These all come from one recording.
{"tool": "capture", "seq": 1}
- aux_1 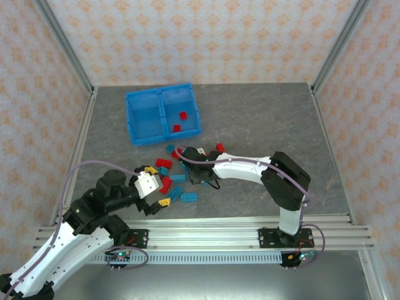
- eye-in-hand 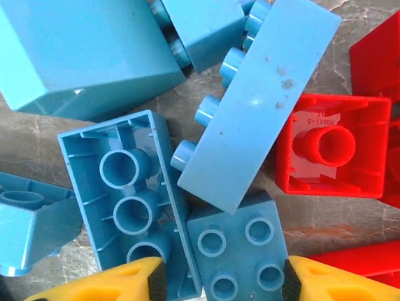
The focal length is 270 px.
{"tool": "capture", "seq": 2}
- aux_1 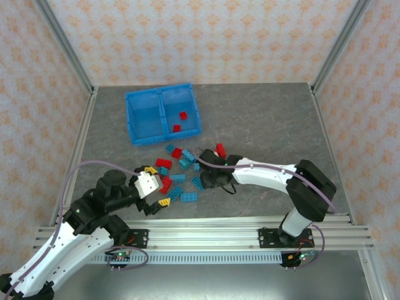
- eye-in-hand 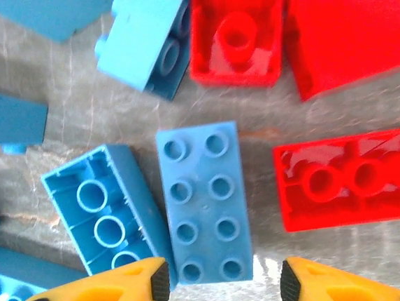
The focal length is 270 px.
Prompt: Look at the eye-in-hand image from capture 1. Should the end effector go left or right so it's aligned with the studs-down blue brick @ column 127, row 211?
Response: Left.

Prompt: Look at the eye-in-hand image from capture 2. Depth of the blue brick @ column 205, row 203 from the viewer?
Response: 10.5 centimeters.

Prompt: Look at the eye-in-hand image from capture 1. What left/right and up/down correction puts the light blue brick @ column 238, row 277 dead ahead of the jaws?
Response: 0.5 centimeters right, then 0.4 centimeters down.

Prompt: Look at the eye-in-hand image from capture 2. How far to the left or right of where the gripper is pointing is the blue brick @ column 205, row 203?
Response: 0.7 centimeters left.

